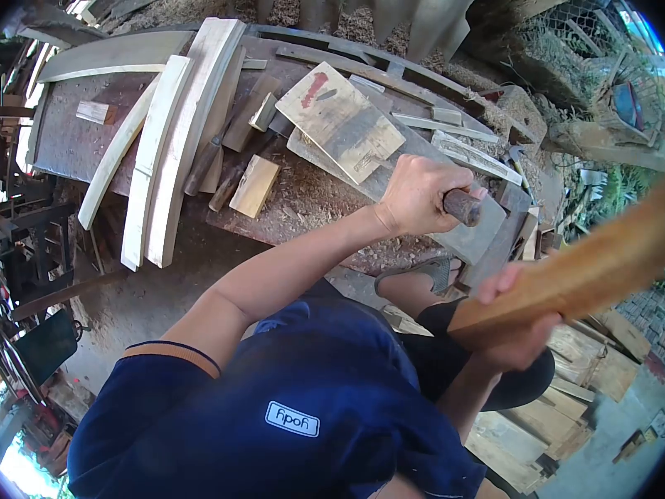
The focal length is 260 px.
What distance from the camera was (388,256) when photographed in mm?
624

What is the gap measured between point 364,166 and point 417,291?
297 millimetres

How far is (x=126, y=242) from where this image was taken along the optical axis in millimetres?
525

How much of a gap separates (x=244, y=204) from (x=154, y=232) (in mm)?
248

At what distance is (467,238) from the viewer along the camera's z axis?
1.538 ft

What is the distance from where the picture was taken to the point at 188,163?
0.473m

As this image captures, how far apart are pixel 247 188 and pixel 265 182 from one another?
0.133ft

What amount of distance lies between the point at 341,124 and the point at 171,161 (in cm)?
36.4

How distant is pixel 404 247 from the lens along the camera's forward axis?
62.1cm

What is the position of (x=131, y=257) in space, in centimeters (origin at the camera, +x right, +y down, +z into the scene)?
(-54.5, 2.1, 53.9)

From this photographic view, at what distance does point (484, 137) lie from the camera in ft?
1.722

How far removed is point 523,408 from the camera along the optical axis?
0.776m

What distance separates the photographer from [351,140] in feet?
1.276

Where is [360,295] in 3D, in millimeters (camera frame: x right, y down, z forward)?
(148, 238, 1313)

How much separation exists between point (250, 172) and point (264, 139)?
80 mm

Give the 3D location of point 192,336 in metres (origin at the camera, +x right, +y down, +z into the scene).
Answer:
(-0.118, 0.074, 0.185)

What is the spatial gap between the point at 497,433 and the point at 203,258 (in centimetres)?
177.0

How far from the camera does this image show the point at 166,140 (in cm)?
43.7
